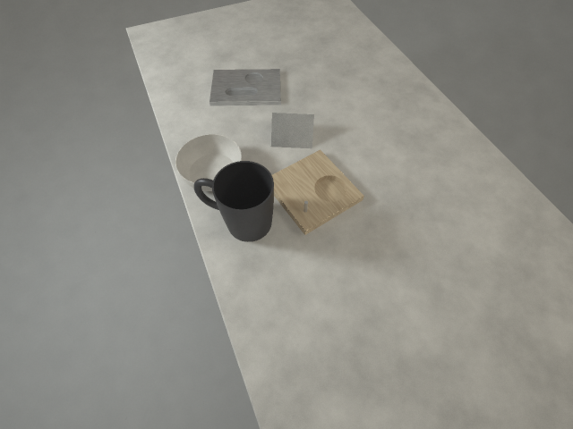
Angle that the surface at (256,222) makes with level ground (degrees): 87 deg
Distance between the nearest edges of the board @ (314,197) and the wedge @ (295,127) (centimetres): 1.7 cm
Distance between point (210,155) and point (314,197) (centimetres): 18.5 cm
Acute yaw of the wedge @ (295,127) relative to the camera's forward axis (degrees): 87 deg
